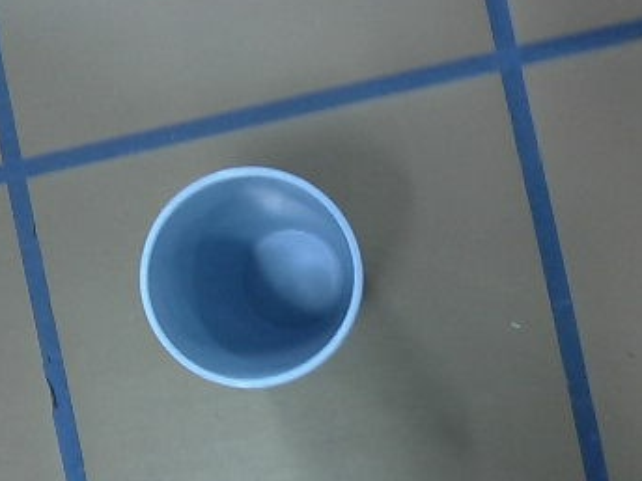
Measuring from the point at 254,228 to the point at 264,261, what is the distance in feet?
0.064

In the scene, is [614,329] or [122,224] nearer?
[614,329]

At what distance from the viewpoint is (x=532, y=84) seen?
1.316 feet

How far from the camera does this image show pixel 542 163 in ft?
1.308

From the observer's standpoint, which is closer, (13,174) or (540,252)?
(540,252)

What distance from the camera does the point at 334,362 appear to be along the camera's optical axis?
0.404 m

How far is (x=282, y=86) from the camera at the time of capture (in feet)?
1.357

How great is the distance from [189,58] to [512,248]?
175 millimetres

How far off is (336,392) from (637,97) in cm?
19.1

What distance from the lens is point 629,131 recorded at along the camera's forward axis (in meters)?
0.395

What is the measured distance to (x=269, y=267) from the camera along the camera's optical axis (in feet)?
1.339

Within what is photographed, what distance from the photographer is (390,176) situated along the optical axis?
1.332 feet

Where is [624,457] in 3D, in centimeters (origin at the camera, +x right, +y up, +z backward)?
(13.8, -9.9, -38.8)

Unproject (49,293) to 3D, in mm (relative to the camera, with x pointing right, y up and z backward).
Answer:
(-130, -26, -420)

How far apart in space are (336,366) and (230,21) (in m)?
0.169

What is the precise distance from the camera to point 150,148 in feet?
1.374

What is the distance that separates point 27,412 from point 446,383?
0.660 feet

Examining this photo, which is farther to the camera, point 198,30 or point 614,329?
point 198,30

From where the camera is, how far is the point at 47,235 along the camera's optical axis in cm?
42.2

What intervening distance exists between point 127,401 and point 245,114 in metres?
0.147

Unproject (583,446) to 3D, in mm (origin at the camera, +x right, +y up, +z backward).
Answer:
(119, -94, -390)
